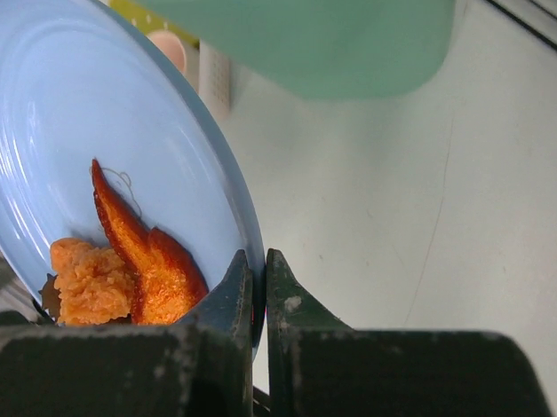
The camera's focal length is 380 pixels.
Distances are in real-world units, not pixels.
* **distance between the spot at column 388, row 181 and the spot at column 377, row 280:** 4 inches
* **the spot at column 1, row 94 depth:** 7 inches
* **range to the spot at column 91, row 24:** 5 inches
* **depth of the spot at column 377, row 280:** 16 inches
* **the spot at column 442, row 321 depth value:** 15 inches
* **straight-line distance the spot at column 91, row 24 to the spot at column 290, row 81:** 9 inches
